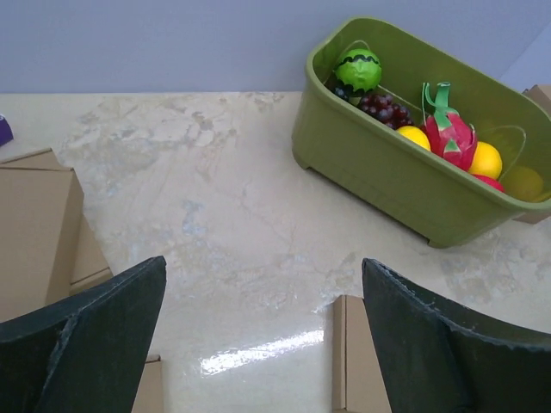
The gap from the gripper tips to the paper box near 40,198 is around 31.7 cm.
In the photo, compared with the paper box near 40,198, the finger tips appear lower.
